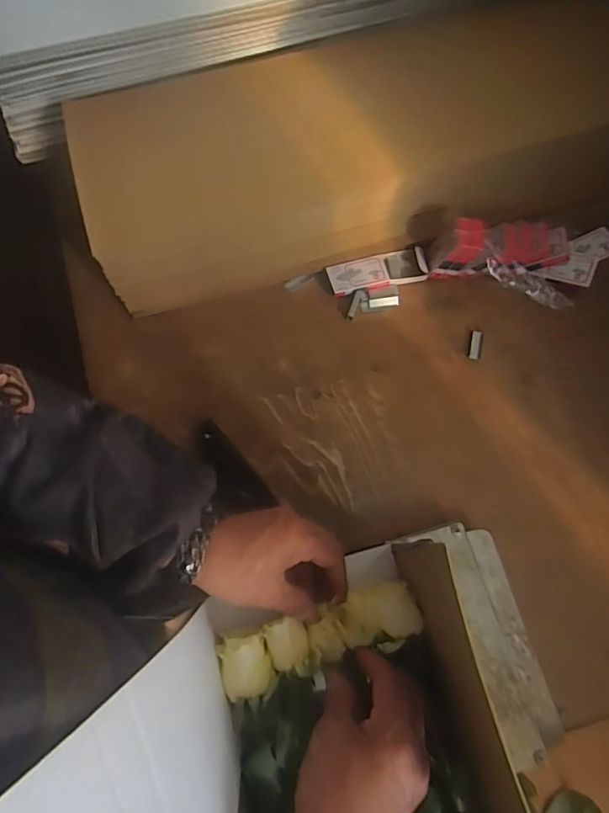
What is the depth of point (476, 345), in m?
0.595
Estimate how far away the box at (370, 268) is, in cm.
61.2
